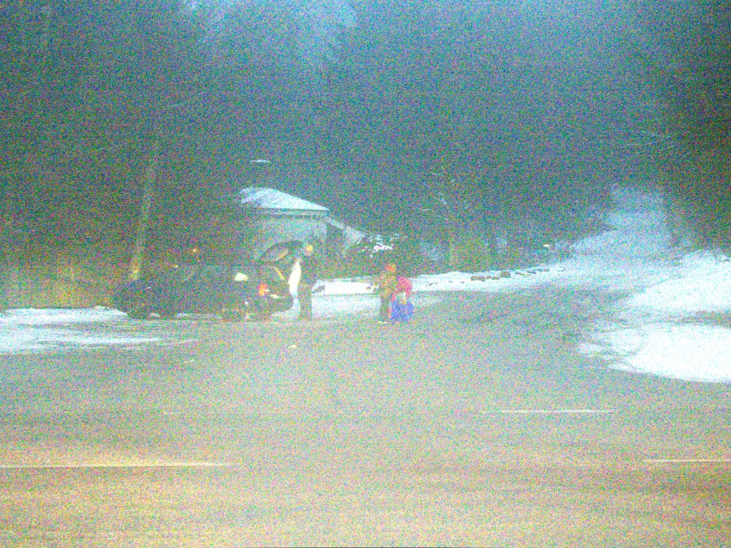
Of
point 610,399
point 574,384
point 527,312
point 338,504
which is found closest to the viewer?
point 338,504

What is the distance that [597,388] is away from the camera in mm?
18365

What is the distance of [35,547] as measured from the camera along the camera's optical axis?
26.6 ft

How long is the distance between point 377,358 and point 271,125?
18.7m

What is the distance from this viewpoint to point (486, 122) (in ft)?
218

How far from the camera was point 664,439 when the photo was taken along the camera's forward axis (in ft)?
41.6

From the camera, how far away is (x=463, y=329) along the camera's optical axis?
33064 mm

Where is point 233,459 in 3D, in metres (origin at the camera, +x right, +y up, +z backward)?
(-0.95, -1.33, -11.27)

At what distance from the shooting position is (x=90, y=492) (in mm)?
9793

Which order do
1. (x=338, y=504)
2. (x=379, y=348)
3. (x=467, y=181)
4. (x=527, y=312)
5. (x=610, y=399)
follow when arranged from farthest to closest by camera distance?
1. (x=467, y=181)
2. (x=527, y=312)
3. (x=379, y=348)
4. (x=610, y=399)
5. (x=338, y=504)

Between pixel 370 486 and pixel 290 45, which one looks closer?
pixel 370 486

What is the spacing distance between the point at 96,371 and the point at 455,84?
1967 inches

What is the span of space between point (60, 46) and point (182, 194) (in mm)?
6548

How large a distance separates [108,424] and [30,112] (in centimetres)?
2493

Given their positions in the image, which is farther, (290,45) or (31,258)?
(290,45)

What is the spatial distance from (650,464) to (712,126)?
2878 cm

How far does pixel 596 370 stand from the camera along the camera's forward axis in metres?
22.8

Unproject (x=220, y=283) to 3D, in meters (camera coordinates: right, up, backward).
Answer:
(-3.39, -0.23, -36.68)

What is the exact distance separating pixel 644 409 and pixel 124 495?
23.6 feet

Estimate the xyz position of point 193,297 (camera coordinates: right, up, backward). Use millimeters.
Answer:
(-4066, -560, -37056)

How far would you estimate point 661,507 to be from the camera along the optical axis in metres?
9.36

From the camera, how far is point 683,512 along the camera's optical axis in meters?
9.20
